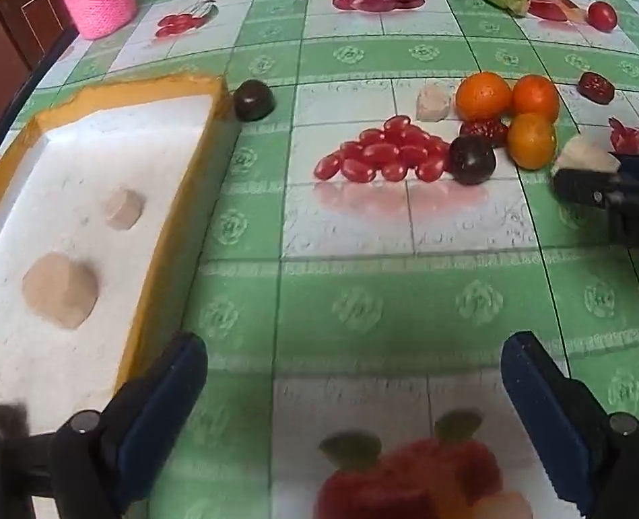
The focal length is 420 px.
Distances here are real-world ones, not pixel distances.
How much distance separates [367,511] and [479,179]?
0.172 metres

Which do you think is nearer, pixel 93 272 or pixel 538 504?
pixel 538 504

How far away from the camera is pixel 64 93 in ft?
1.069

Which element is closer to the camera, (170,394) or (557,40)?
(170,394)

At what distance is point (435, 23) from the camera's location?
0.302 meters

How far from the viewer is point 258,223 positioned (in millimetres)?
221

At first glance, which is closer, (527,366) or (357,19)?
(527,366)

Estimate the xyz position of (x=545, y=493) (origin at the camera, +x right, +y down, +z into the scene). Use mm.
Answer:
(92, 103, 137)

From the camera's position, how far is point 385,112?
0.825 ft

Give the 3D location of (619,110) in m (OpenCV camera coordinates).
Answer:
(0.224, -0.108, 0.235)

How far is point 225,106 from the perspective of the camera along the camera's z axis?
0.730 feet

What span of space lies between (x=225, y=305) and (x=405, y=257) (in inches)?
3.60

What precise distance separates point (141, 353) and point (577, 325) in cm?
19.4

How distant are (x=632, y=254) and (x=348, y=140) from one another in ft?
0.600

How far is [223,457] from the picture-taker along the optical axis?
16.3 cm

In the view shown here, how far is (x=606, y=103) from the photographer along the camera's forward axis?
0.783 ft

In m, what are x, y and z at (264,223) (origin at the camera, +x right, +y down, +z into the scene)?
(-0.030, -0.019, 0.221)

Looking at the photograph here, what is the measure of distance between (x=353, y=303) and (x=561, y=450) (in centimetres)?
12.8

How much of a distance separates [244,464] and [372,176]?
163 millimetres

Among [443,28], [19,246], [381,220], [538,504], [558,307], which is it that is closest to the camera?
[538,504]

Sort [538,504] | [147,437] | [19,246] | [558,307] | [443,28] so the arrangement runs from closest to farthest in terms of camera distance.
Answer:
[147,437], [538,504], [558,307], [19,246], [443,28]

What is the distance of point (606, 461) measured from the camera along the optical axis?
6.2 cm

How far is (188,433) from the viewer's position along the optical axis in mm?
170
